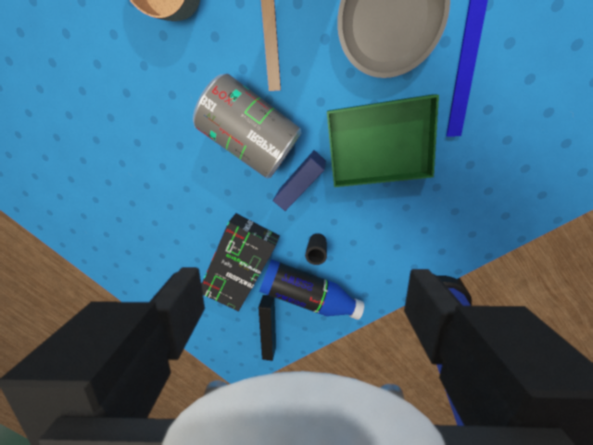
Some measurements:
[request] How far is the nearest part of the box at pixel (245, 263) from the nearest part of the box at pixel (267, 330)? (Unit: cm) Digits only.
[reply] 2.5
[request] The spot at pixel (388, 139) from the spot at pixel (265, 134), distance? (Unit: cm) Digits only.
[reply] 16.0
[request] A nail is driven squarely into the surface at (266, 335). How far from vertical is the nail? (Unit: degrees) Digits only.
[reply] 1
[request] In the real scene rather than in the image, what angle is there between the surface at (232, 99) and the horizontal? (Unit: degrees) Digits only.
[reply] 39
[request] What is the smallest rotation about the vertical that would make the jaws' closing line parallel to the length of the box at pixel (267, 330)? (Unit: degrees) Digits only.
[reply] 89
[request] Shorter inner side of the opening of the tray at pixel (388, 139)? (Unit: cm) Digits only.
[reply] 9.0
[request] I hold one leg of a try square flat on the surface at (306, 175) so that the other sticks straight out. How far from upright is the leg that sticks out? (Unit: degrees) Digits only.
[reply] 0
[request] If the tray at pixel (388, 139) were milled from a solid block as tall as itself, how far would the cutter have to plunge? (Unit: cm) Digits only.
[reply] 2.1
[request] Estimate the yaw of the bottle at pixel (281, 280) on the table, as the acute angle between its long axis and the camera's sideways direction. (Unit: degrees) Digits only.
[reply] 19
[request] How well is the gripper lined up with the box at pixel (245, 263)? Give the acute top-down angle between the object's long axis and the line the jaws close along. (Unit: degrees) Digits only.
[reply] 62
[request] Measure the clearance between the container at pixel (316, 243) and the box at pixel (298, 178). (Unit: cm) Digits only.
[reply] 6.6
